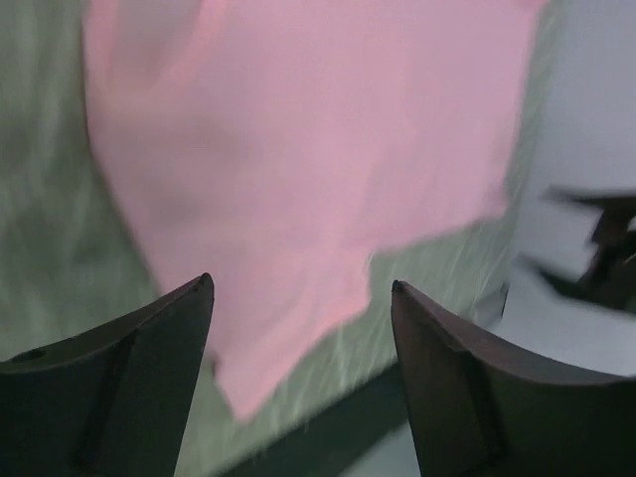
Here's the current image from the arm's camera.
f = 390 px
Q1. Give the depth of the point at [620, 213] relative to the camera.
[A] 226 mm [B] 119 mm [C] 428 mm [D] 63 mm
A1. C

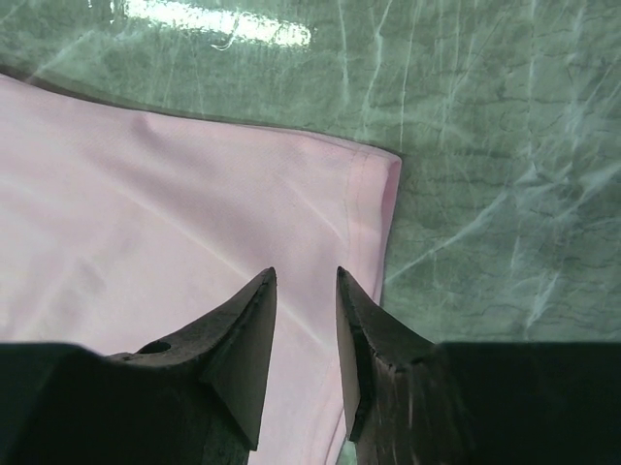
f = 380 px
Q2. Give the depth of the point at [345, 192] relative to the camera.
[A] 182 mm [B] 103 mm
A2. A

